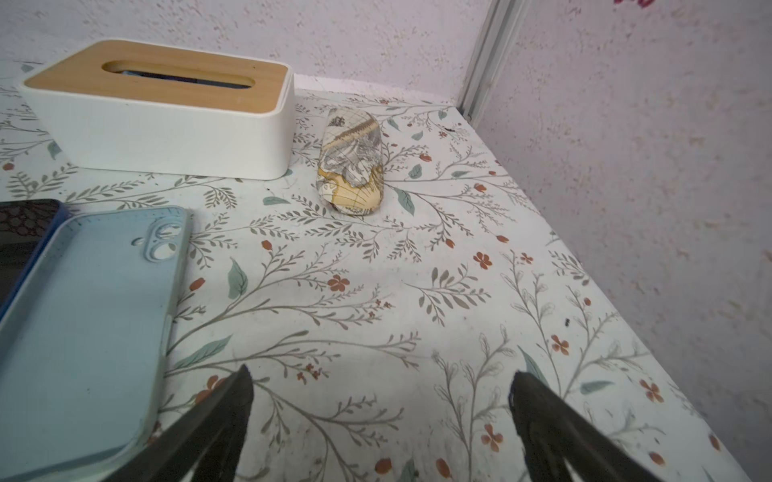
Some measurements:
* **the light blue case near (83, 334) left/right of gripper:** left
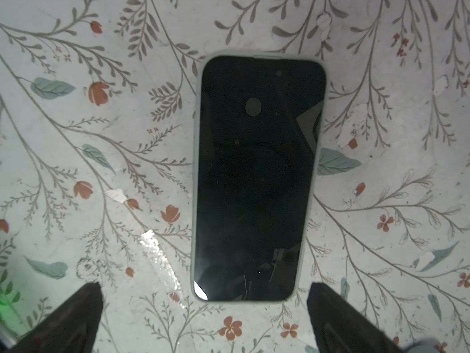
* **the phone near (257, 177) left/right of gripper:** right
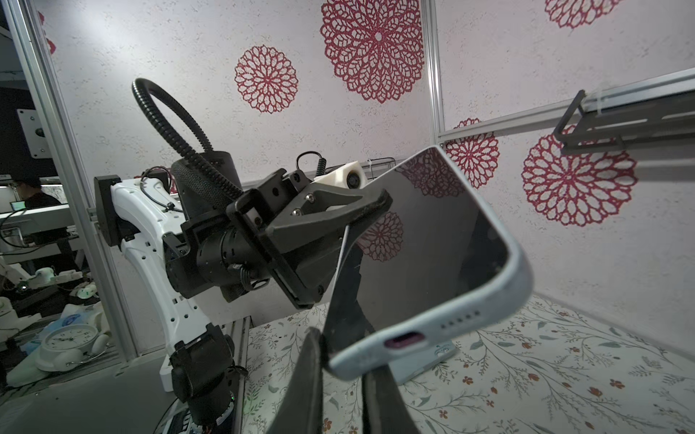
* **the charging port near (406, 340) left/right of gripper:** right
